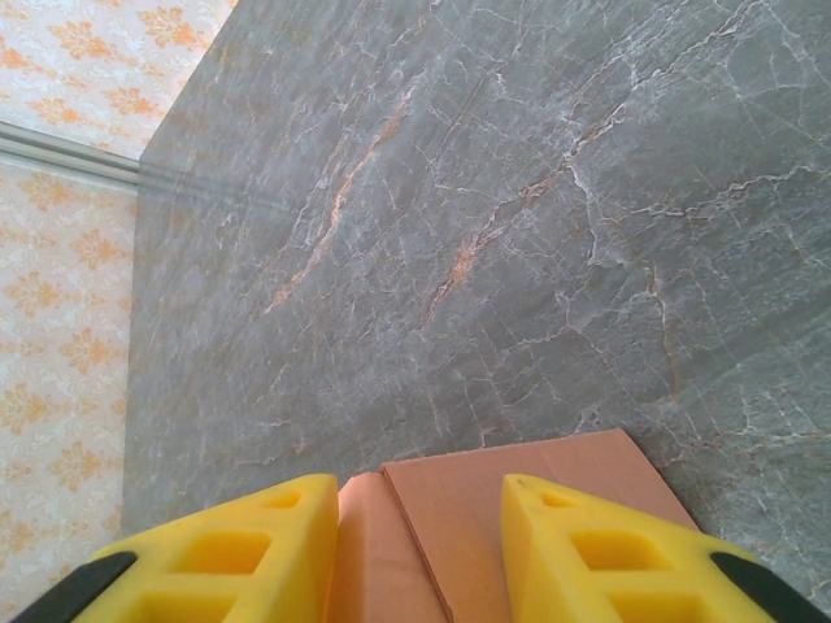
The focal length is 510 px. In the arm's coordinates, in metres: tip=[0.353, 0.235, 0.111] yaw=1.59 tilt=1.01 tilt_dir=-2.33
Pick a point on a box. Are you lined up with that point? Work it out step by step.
Box: at (468, 506)
Where the gripper would land if lowered vertically: (465, 491)
Gap right in the picture ≈ -0.001 m
Gap up in the picture ≈ -0.003 m
Picture right, in the arm's axes = (cos(yaw), sin(yaw)) = (cos(1.59), sin(1.59)) = (-0.019, 1.000)
Picture up, in the arm's axes = (-sin(yaw), cos(yaw)) = (-1.000, -0.019)
Move = gap right × picture right + gap up × picture up = -0.001 × (-0.019, 1.000) + (-0.003) × (-1.000, -0.019) = (0.003, -0.001) m
Target = tip + move = (0.353, 0.235) + (0.003, -0.001) = (0.356, 0.234) m
Length of the move = √(0.003² + (-0.001)²) = 0.003 m
Lined up (within 0.02 m)? 0.003 < 0.02, so yes
